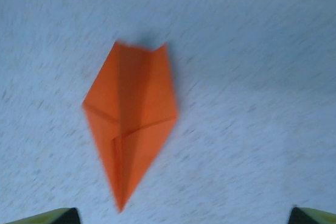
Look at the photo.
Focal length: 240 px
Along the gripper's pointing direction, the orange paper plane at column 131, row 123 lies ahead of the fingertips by 191 millimeters.
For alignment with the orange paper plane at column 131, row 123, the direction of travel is left.
